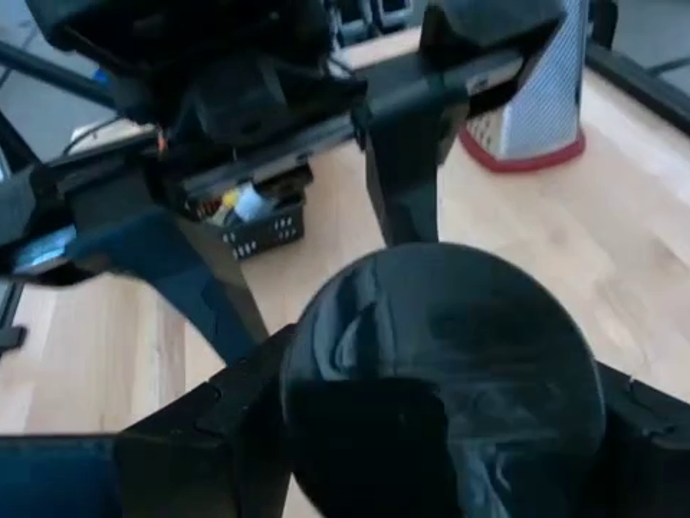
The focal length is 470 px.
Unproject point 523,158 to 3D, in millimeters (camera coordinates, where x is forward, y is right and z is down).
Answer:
(484, 187, -104)

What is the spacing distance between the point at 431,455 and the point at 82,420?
424 millimetres

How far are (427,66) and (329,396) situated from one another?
115 mm

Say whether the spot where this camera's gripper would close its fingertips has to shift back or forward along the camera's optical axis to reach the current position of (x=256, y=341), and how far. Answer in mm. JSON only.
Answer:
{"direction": "forward", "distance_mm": 35}

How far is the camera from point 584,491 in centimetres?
6.2

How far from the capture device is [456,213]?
18.53 inches

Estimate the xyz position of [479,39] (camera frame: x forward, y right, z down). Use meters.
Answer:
(0.135, 0.039, -0.064)

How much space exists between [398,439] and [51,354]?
498 millimetres

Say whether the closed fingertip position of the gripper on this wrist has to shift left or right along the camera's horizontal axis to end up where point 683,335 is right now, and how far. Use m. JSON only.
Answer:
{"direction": "right", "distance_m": 0.237}

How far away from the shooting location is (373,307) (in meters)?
0.073

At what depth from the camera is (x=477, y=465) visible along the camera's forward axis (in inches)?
2.52

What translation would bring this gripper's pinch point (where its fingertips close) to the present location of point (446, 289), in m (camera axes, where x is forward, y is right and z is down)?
(-0.036, 0.003, -0.014)

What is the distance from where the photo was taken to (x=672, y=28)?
2196 mm

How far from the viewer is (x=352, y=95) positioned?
0.144 meters

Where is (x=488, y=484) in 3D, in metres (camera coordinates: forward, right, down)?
(0.064, 0.020, 0.031)

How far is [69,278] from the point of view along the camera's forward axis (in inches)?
5.68

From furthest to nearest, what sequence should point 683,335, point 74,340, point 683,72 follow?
1. point 683,72
2. point 74,340
3. point 683,335

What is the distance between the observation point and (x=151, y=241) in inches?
5.30

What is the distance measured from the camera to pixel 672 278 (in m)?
0.371

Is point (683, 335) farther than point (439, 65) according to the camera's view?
Yes

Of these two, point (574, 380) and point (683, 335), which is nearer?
point (574, 380)

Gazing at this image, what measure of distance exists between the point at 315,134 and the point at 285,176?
0.063 ft

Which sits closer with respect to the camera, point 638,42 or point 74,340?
point 74,340

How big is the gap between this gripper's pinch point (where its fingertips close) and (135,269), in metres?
0.080

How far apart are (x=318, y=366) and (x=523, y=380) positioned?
3.0 cm

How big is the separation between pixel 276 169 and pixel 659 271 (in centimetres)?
36.4

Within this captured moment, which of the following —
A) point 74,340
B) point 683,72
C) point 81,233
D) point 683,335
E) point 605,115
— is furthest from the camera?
point 683,72
